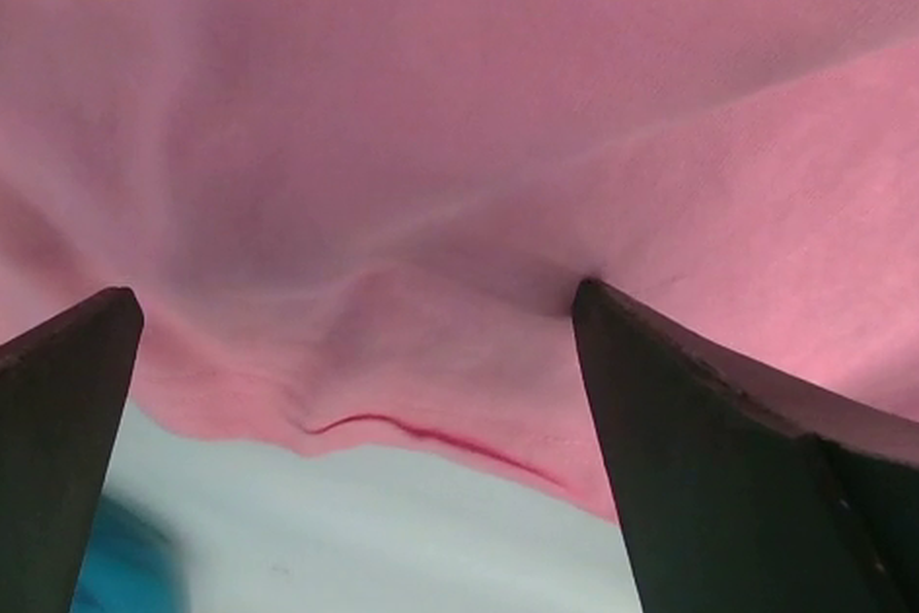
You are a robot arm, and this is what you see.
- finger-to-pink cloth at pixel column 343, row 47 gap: 0.052 metres
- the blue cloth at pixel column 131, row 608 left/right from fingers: Left 0.087 metres
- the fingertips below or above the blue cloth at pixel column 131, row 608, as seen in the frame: Above
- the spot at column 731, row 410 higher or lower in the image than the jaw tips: Lower
